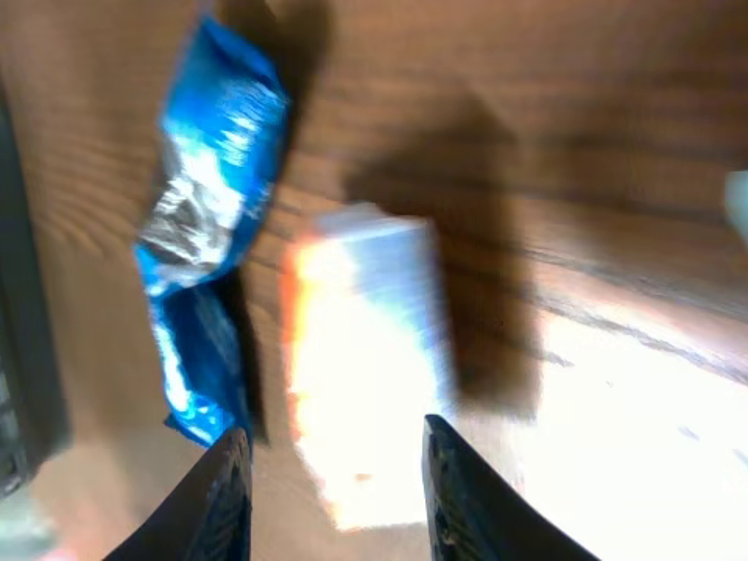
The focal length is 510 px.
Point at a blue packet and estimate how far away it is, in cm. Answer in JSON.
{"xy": [223, 119], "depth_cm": 15.3}
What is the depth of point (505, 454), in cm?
14.4
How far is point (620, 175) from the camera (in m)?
0.11
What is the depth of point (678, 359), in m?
0.11
